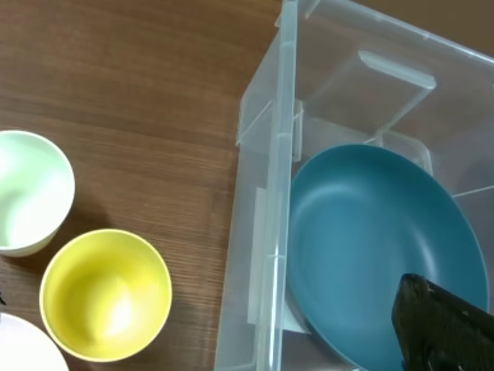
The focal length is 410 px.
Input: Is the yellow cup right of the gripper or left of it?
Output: left
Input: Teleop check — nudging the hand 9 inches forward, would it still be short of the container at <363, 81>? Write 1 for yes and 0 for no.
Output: 1
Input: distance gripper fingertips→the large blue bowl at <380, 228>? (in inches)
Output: 13.8 inches
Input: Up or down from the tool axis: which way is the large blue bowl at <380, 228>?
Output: down
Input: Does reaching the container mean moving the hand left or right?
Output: right
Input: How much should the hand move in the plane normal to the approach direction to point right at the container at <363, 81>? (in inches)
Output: right 6.3 inches, down 1.9 inches
